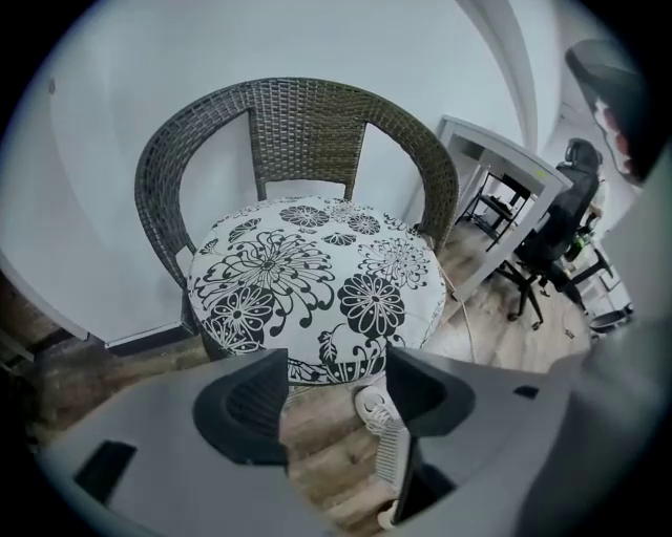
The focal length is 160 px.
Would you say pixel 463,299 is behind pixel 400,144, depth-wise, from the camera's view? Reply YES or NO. YES
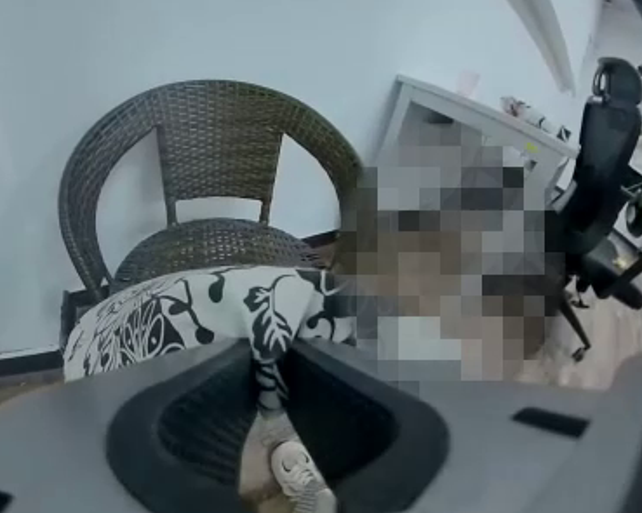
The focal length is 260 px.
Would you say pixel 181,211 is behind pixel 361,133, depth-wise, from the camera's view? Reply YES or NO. NO
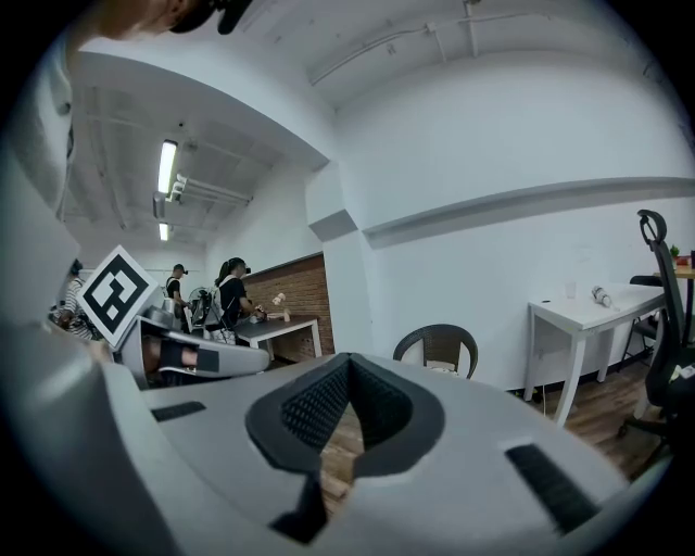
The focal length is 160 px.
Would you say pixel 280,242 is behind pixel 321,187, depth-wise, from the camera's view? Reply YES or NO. YES
